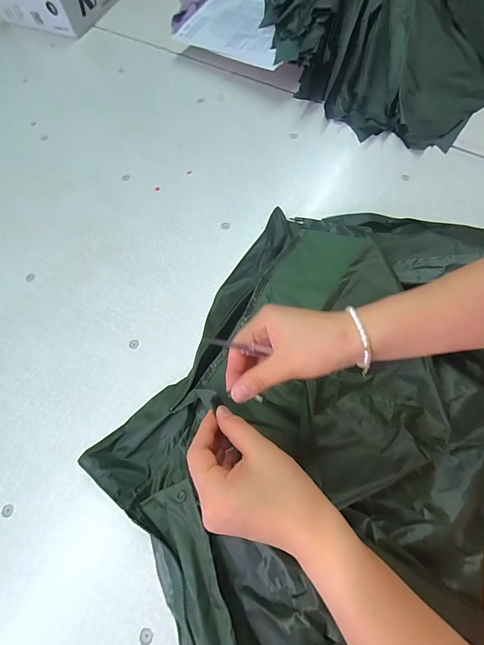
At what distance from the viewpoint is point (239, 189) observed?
1.937 feet

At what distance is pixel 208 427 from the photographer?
10.87 inches

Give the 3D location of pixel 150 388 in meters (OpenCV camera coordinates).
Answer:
(-0.126, 0.091, 0.477)

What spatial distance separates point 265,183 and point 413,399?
424 millimetres

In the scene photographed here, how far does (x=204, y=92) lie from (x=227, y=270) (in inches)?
16.90

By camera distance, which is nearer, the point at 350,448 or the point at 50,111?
the point at 350,448

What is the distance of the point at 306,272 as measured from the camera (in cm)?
48.5

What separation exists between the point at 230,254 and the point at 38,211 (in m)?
0.367

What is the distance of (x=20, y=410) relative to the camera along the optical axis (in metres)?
0.482

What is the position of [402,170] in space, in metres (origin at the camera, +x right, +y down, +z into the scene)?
(0.284, -0.268, 0.572)

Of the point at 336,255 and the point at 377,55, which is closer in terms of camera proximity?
the point at 336,255

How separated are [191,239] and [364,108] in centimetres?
41.0

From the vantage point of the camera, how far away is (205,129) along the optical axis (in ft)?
2.096

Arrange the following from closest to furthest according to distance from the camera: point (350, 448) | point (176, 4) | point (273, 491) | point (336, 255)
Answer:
point (273, 491)
point (350, 448)
point (336, 255)
point (176, 4)

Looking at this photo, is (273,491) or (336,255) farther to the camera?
(336,255)

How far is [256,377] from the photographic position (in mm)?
274

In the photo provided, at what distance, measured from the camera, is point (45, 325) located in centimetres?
53.0

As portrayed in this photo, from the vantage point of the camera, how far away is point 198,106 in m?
0.675

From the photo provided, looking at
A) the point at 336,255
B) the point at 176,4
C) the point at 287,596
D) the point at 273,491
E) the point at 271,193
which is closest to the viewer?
the point at 273,491

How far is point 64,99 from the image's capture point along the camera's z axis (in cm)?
72.0

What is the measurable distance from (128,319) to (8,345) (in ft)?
0.592

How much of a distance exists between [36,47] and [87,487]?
100.9 cm

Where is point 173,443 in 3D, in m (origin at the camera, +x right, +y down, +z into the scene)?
(-0.086, 0.152, 0.438)
